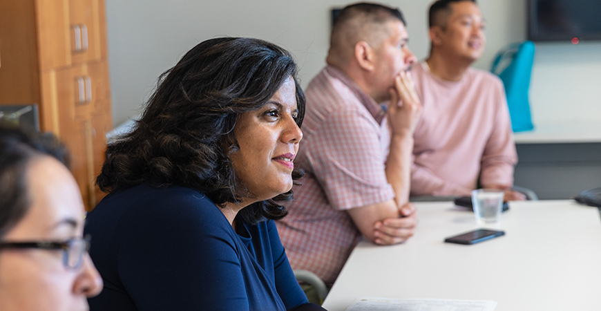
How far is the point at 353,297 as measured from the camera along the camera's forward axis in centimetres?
132

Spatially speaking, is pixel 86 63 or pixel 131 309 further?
pixel 86 63

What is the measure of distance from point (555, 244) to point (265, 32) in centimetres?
260

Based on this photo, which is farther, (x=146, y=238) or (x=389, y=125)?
(x=389, y=125)

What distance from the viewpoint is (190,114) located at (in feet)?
3.40

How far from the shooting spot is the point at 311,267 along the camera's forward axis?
5.98 ft

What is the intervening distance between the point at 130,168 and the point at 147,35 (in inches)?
122

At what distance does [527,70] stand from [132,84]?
2391mm

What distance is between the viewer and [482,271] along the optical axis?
145 centimetres

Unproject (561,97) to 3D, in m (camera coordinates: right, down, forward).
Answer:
(1.53, -0.34, 3.70)

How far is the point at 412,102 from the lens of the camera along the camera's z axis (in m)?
2.07

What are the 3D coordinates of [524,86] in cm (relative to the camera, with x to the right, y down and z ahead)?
(124, -38, 350)

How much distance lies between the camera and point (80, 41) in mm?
3492

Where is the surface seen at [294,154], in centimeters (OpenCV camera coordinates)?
(-1, 0, 118)

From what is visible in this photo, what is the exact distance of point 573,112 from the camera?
12.2ft

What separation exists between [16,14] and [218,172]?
91.2 inches

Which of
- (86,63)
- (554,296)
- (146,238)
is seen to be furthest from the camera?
(86,63)

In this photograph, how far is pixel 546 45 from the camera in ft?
12.1

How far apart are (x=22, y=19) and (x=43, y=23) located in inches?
4.2

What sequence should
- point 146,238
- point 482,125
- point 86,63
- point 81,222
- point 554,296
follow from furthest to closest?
point 86,63 → point 482,125 → point 554,296 → point 146,238 → point 81,222

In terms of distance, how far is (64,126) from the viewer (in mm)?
3301

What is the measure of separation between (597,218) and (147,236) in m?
1.50

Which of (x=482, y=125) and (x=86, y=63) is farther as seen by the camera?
(x=86, y=63)
